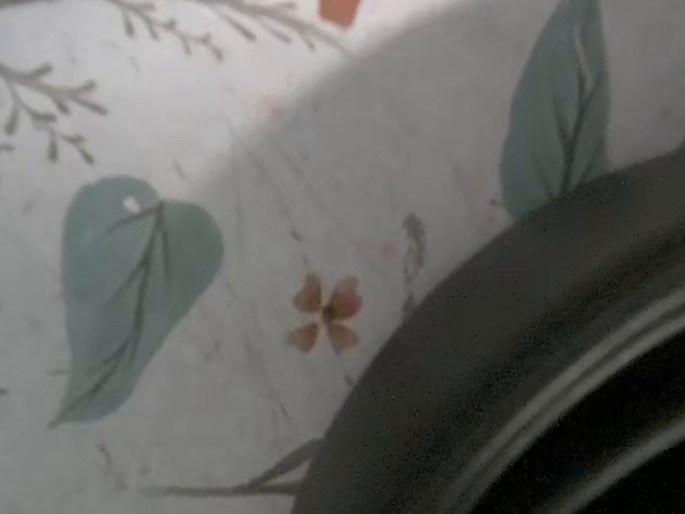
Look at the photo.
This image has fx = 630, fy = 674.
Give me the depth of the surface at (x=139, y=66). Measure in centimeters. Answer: 8.1
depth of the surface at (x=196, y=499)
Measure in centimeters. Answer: 8.9
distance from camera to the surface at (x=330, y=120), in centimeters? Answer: 8.2
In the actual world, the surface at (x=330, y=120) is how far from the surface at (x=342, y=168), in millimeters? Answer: 6
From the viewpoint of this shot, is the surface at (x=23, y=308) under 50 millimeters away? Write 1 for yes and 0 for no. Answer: 0
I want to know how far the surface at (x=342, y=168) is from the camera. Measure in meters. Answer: 0.083
